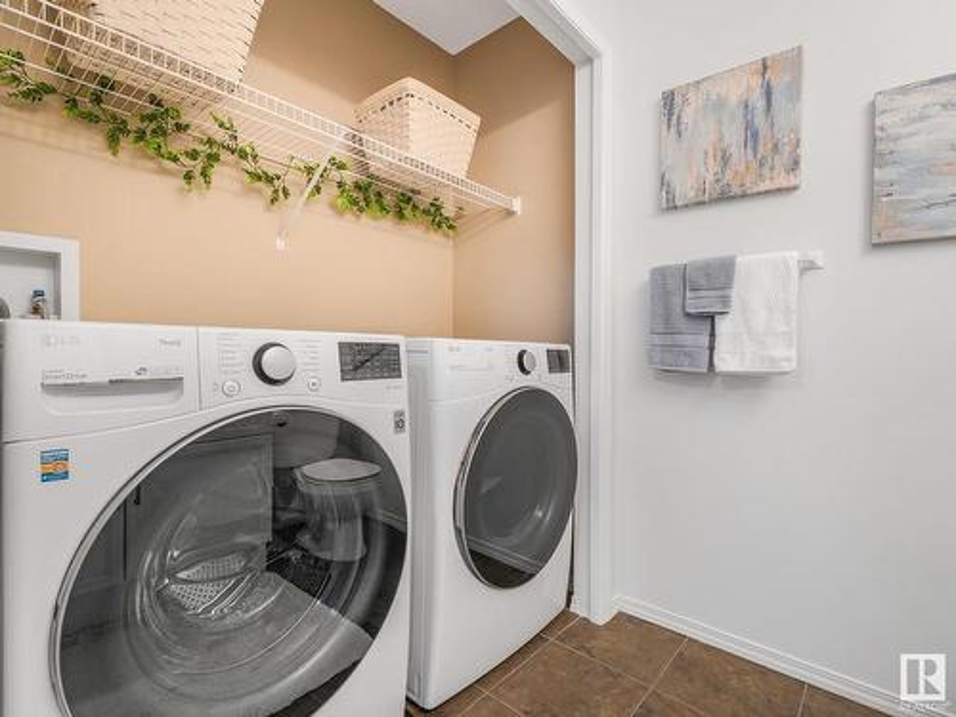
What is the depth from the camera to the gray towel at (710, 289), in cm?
140.2
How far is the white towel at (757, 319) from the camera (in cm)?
133.6
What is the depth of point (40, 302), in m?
1.129
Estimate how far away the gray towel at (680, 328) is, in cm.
147.9
